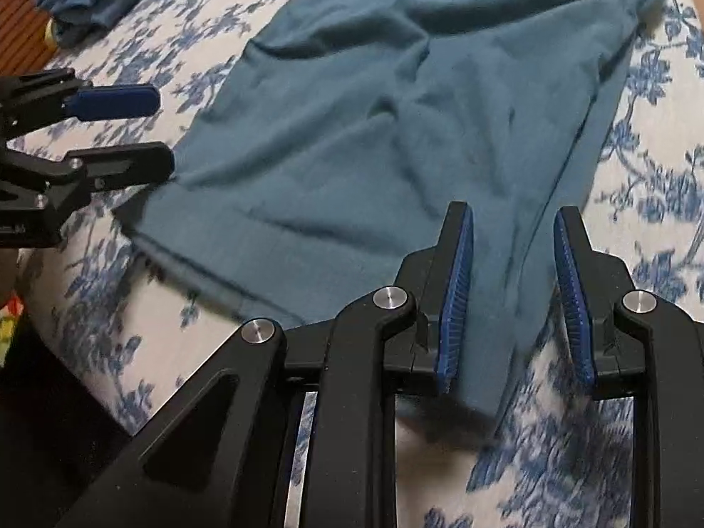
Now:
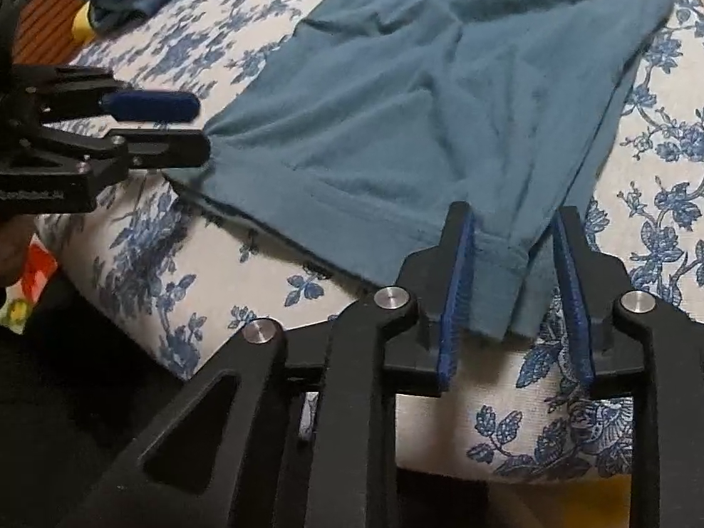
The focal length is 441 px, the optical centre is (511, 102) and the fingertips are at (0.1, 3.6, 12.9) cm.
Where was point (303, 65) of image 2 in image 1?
[253, 90]
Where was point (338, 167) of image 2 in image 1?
[293, 207]
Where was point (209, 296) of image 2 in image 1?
[154, 363]
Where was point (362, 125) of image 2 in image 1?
[318, 158]
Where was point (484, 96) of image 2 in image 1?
[453, 118]
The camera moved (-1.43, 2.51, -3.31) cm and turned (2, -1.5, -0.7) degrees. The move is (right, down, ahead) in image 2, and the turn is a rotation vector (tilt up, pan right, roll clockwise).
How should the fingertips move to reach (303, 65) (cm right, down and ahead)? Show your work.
Match in image 1: (253, 90)
Lens distortion: too large to triangulate
Depth by eye ≈ 24.0 cm
Right of the camera ≈ -12.3 cm
Down from the camera ≈ -2.2 cm
Offset = (right, down, depth) − fingertips = (-12.3, -2.2, 24.0) − (0.1, 3.6, 12.9) = (-12.4, -5.8, 11.1) cm
Between the fingers? no
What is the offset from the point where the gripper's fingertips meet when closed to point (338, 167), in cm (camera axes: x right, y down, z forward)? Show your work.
Match in image 1: (293, 207)
Lens distortion: too large to triangulate
Depth by eye ≈ 18.5 cm
Right of the camera ≈ -7.7 cm
Down from the camera ≈ 2.9 cm
Offset = (right, down, depth) − fingertips = (-7.7, 2.9, 18.5) − (0.1, 3.6, 12.9) = (-7.8, -0.7, 5.6) cm
Between the fingers? no
